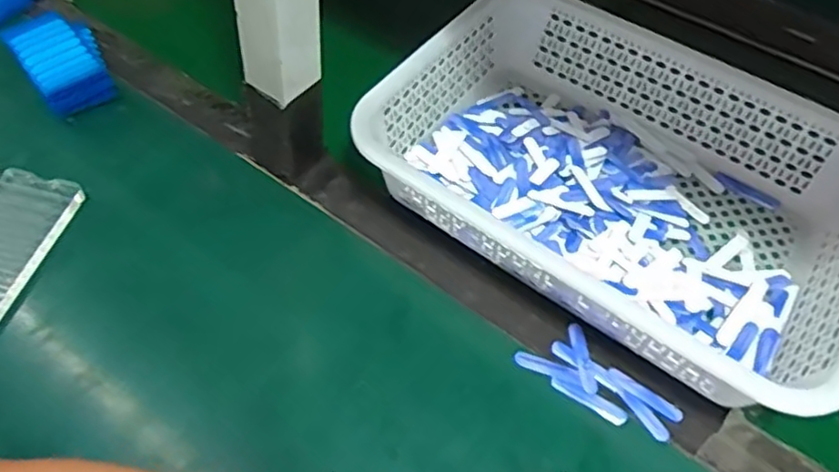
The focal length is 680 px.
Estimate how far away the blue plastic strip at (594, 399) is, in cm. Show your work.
Opposite edges: (553, 377), (626, 422)
Actual size ≈ 5.6 cm
Apparent size = √((626 - 553)² + (422 - 377)²) = 86 px
Distance from the camera = focal length × actual size / apparent size = 680 × 5.6 / 86 = 44.3 cm
